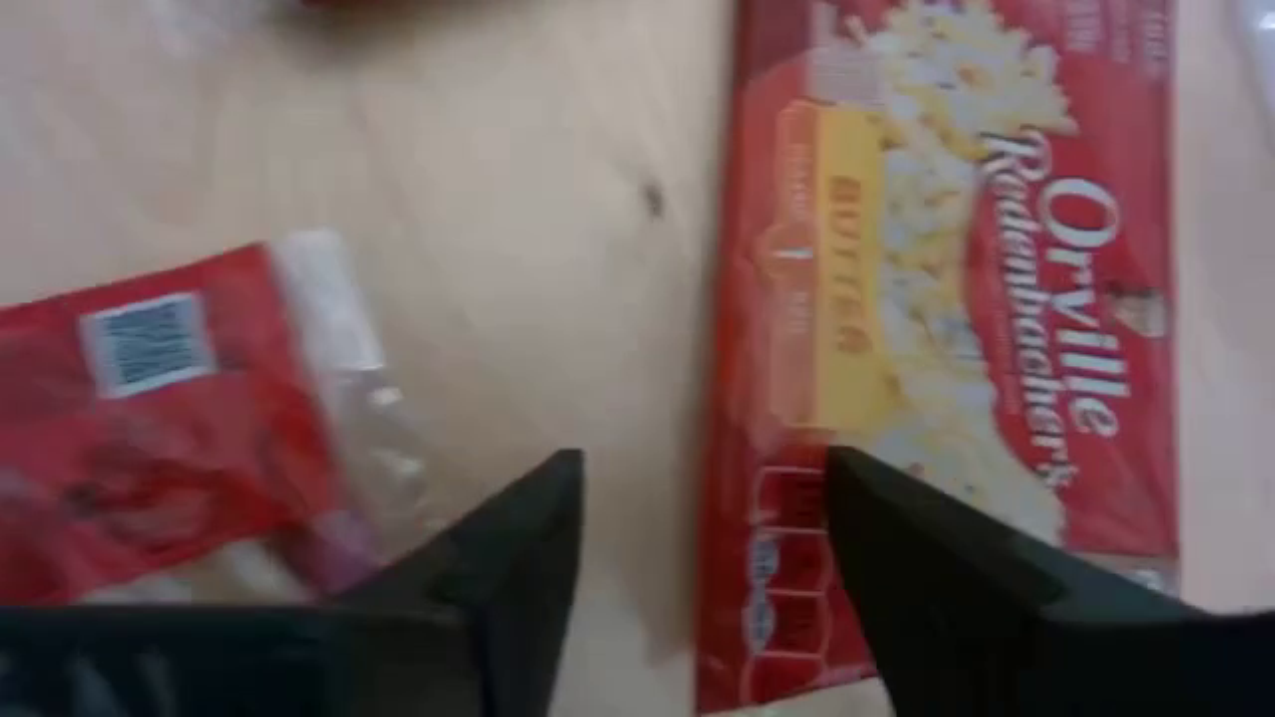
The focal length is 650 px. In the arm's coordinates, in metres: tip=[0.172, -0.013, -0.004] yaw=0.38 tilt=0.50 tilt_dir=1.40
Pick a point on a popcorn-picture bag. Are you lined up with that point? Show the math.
Popcorn-picture bag: pixel (957, 299)
Where the gripper would land: (702, 474)
Gap right in the picture ≈ 0.047 m
Gap up in the picture ≈ 0.031 m
Picture right, in the arm's axes = (cos(yaw), sin(yaw)) = (cos(0.38), sin(0.38)) = (0.929, 0.371)
Picture up, in the arm's axes = (-sin(yaw), cos(yaw)) = (-0.371, 0.929)
Move = gap right × picture right + gap up × picture up = 0.047 × (0.929, 0.371) + 0.031 × (-0.371, 0.929) = (0.032, 0.046) m
New position = tip + move = (0.172, -0.013) + (0.032, 0.046) = (0.204, 0.033) m
Length of the move = √(0.032² + 0.046²) = 0.056 m
Lined up (within 0.02 m)? 0.056 ≥ 0.02, so no
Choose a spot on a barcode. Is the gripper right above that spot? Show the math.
Barcode: pixel (150, 345)
Where the gripper would land: (702, 474)
Gap right in the picture ≈ -0.079 m
Gap up in the picture ≈ 0.020 m
Picture right, in the arm's axes = (cos(yaw), sin(yaw)) = (cos(0.38), sin(0.38)) = (0.929, 0.371)
Picture up, in the arm's axes = (-sin(yaw), cos(yaw)) = (-0.371, 0.929)
Move = gap right × picture right + gap up × picture up = -0.079 × (0.929, 0.371) + 0.020 × (-0.371, 0.929) = (-0.081, -0.011) m
New position = tip + move = (0.172, -0.013) + (-0.081, -0.011) = (0.091, -0.024) m
Length of the move = √((-0.081)² + (-0.011)²) = 0.082 m
Lined up (within 0.02 m)? 0.082 ≥ 0.02, so no
